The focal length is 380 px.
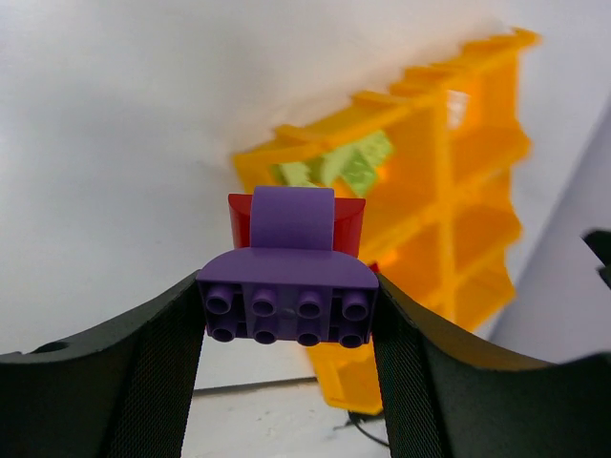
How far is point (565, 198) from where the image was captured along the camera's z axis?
0.70 meters

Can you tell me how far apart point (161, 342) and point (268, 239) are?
56 millimetres

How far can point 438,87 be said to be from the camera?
31.4 centimetres

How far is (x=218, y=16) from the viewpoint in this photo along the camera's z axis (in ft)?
0.91

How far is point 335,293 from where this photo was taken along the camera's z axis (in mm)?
124

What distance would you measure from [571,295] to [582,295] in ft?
0.06

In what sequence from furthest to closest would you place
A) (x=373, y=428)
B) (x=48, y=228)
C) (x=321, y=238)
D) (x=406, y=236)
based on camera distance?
(x=373, y=428), (x=406, y=236), (x=48, y=228), (x=321, y=238)

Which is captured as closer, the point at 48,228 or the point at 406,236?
the point at 48,228

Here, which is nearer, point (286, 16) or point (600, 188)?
point (286, 16)

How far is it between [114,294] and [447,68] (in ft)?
1.16

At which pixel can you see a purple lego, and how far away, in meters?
[289, 291], 0.121 meters

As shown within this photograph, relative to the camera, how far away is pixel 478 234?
1.616ft

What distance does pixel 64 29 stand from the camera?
0.765ft

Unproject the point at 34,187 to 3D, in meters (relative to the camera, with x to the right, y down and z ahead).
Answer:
(-0.187, -0.030, 0.256)

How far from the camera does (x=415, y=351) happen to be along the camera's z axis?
0.08 meters

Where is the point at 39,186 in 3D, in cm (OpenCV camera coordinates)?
(-18.5, -3.1, 25.8)

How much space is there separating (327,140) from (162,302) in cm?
19.9

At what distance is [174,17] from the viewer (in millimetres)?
261

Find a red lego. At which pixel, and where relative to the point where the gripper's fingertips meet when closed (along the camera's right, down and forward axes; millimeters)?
(348,224), offset (25, -21, 11)
